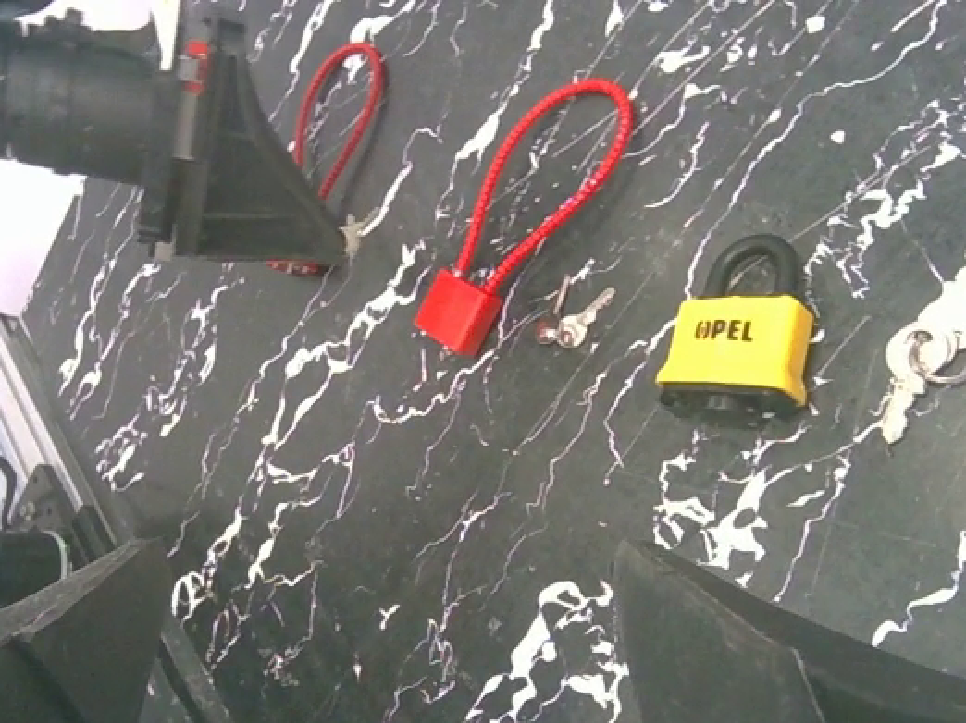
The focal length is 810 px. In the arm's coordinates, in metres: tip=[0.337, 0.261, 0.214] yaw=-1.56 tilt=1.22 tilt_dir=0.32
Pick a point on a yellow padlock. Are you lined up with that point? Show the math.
Yellow padlock: at (730, 378)
Where the gripper would land if lowered straight down: (734, 595)
Gap right in the image ≈ 0.017 m
Gap up in the image ≈ 0.072 m
Image right, in the arm's axes = (cos(yaw), sin(yaw)) = (cos(-1.56), sin(-1.56)) = (0.011, -1.000)
Image up, in the arm's axes = (-sin(yaw), cos(yaw)) = (1.000, 0.011)
Move = gap right * image right + gap up * image up = 0.017 * (0.011, -1.000) + 0.072 * (1.000, 0.011) = (0.072, -0.016) m
New position = tip + move = (0.337, 0.261) + (0.072, -0.016) = (0.409, 0.245) m
Distance to move = sqrt(0.072^2 + (-0.016)^2) = 0.074 m
Lined up (within 0.02 m)? 0.074 >= 0.02, so no
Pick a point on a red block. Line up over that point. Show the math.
Red block: at (456, 315)
Where the gripper would land if lowered straight down: (734, 595)
Gap right in the image ≈ -0.106 m
Gap up in the image ≈ 0.134 m
Image right, in the arm's axes = (cos(yaw), sin(yaw)) = (cos(-1.56), sin(-1.56)) = (0.011, -1.000)
Image up, in the arm's axes = (-sin(yaw), cos(yaw)) = (1.000, 0.011)
Move = gap right * image right + gap up * image up = -0.106 * (0.011, -1.000) + 0.134 * (1.000, 0.011) = (0.133, 0.107) m
New position = tip + move = (0.337, 0.261) + (0.133, 0.107) = (0.470, 0.368) m
Distance to move = sqrt(0.133^2 + 0.107^2) = 0.171 m
Lined up before moving (within 0.02 m)? 0.171 >= 0.02, so no
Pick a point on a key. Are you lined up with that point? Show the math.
Key: at (576, 324)
Where the gripper would land if lowered straight down: (734, 595)
Gap right in the image ≈ -0.054 m
Gap up in the image ≈ 0.121 m
Image right, in the arm's axes = (cos(yaw), sin(yaw)) = (cos(-1.56), sin(-1.56)) = (0.011, -1.000)
Image up, in the arm's axes = (-sin(yaw), cos(yaw)) = (1.000, 0.011)
Move = gap right * image right + gap up * image up = -0.054 * (0.011, -1.000) + 0.121 * (1.000, 0.011) = (0.120, 0.055) m
New position = tip + move = (0.337, 0.261) + (0.120, 0.055) = (0.457, 0.316) m
Distance to move = sqrt(0.120^2 + 0.055^2) = 0.132 m
Lined up (within 0.02 m)? 0.132 >= 0.02, so no
